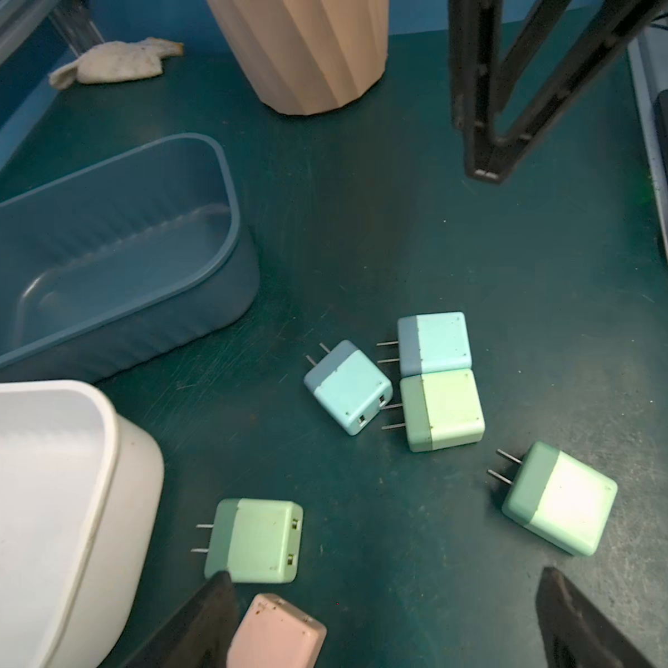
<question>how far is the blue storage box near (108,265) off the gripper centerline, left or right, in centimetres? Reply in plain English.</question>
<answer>With respect to the gripper tips, the lateral displacement of the blue storage box near (108,265) is 25.2 cm to the left.</answer>
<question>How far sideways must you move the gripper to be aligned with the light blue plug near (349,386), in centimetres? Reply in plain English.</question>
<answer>For the fingers to line up with the light blue plug near (349,386), the hand should shift 2.3 cm to the left.</answer>
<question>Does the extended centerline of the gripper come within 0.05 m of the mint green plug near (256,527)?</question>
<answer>Nope</answer>
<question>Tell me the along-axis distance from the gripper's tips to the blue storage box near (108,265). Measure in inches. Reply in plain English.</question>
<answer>Looking down the gripper's axis, the fingertips are behind the blue storage box near (108,265) by 10.9 in.</answer>
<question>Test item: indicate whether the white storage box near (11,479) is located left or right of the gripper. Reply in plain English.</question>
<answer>To bring the tool in line with the white storage box near (11,479), nudge it left.</answer>
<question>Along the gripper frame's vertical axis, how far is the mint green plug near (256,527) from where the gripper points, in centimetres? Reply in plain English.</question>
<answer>For the arm to point straight at the mint green plug near (256,527), its up/down shift in gripper coordinates is 8.3 cm down.</answer>
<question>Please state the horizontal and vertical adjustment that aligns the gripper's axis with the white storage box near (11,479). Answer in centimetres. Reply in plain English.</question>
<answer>To center the white storage box near (11,479) on the tool axis, the gripper moves 26.4 cm to the left and 10.2 cm down.</answer>
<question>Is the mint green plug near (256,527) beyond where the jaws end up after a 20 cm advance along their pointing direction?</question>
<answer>Nope</answer>
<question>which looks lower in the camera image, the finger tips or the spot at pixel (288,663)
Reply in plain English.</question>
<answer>The spot at pixel (288,663) is lower in the camera image.</answer>
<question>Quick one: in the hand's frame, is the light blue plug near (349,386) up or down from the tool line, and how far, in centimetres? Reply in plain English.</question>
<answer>The TCP, moving up or down in the gripper frame to center on the light blue plug near (349,386), needs to go 3.2 cm down.</answer>
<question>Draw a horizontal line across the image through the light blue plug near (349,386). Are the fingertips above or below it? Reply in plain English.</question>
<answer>In the image, the fingertips are below the light blue plug near (349,386).</answer>
